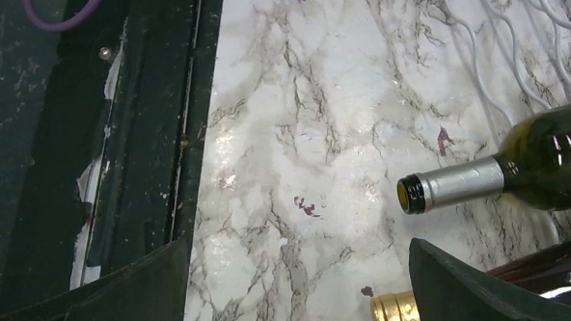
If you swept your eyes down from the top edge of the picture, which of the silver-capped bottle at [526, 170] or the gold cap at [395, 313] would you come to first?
the silver-capped bottle

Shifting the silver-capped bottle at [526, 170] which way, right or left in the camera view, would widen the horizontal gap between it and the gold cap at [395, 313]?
right

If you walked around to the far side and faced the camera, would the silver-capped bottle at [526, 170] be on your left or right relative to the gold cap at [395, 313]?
left

